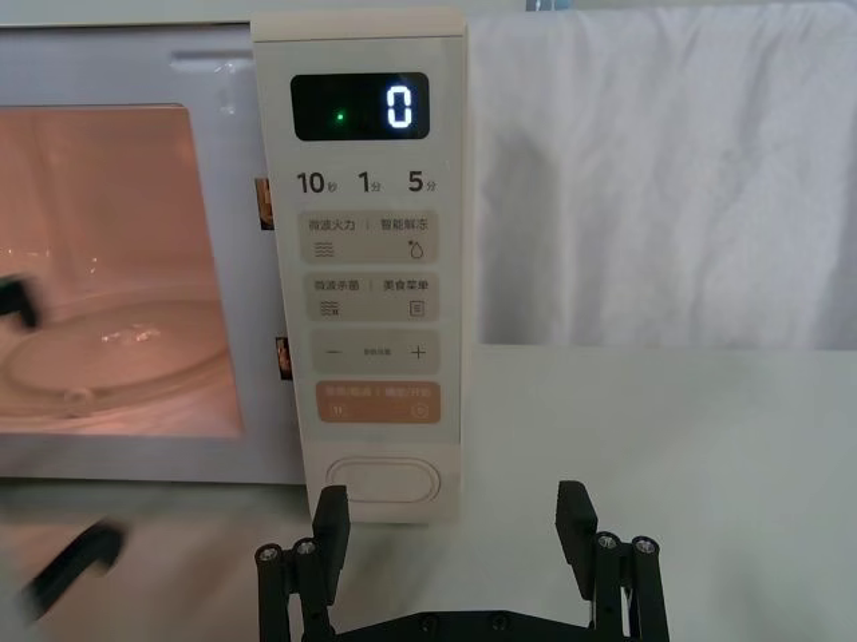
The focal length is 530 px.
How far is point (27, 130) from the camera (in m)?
0.479
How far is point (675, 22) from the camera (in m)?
0.475
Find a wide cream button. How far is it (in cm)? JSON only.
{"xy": [383, 480], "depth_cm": 26.7}
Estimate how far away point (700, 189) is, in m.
0.526
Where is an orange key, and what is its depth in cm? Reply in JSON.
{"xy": [378, 400], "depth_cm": 24.8}
